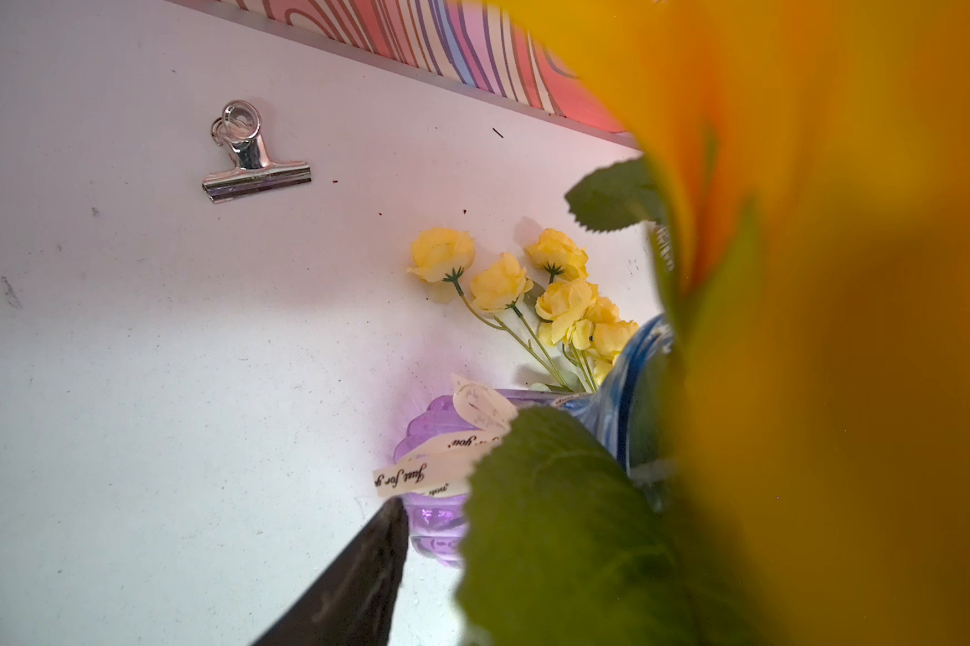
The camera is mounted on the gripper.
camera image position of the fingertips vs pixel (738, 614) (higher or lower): higher
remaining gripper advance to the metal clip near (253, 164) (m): 0.216
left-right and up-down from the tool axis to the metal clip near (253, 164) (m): left: 0.197, then up: 0.055
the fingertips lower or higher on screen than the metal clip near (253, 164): lower
